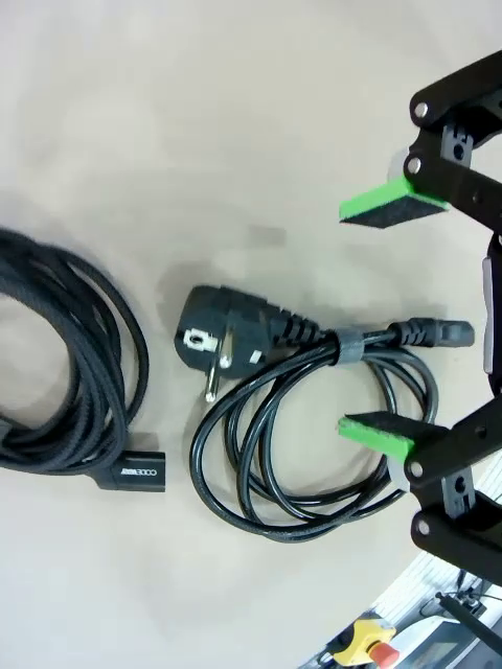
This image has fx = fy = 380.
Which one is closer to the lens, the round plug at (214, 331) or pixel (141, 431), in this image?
the round plug at (214, 331)
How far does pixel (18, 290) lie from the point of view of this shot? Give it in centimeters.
about 10.3 centimetres
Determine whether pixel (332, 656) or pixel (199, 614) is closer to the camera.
pixel (199, 614)
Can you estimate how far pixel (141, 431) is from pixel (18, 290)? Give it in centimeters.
about 8.6 centimetres
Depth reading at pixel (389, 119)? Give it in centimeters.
about 18.3 centimetres
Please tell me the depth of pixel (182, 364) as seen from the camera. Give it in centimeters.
about 16.5 centimetres
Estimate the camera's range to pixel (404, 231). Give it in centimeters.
about 19.7 centimetres
